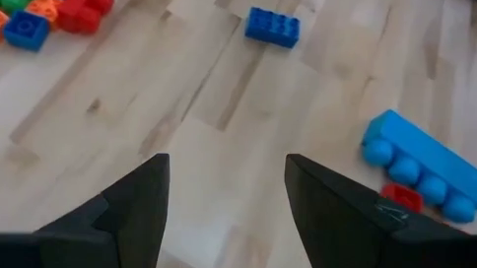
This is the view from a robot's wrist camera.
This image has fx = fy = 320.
<question>Suppose a light puff of air blows the small blue block @ [27, 28] slightly toward the camera's right. Do the small blue block @ [27, 28] and the blue brick @ [454, 186] end up further apart or closer together?</question>
<answer>closer together</answer>
<question>Suppose the picture is reflected across a vertical line. Would the blue brick @ [454, 186] then sit to the right or left of the small blue block @ [27, 28]?</question>
<answer>left</answer>
